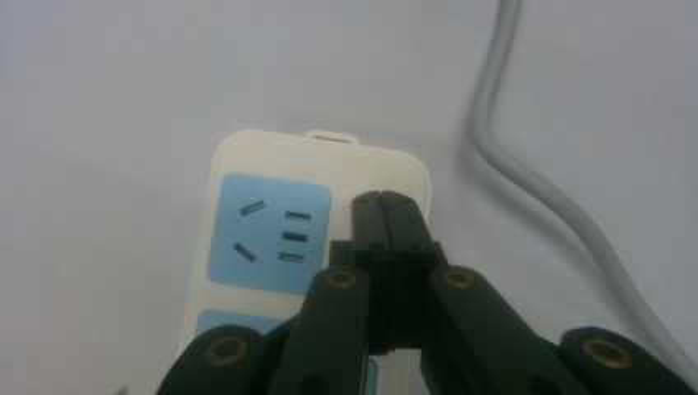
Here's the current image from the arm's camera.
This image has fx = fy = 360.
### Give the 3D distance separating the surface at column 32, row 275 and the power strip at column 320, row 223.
117 mm

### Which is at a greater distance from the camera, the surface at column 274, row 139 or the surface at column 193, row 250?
the surface at column 193, row 250

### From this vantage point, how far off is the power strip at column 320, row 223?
112 mm

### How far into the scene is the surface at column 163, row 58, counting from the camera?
145 mm

